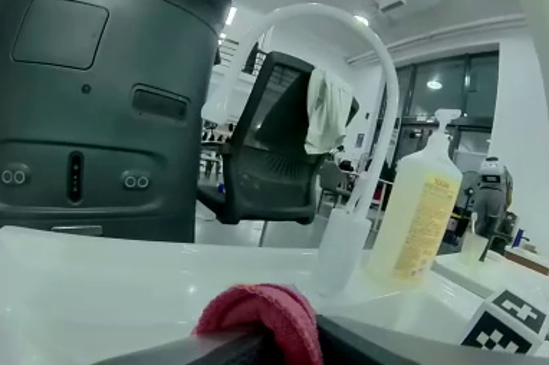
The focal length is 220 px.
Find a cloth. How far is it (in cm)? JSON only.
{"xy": [329, 98], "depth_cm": 68.0}
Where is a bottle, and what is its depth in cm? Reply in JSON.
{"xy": [428, 180], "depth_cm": 29.7}
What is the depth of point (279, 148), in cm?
83.2
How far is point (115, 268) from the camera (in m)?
0.203
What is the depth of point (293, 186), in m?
0.940
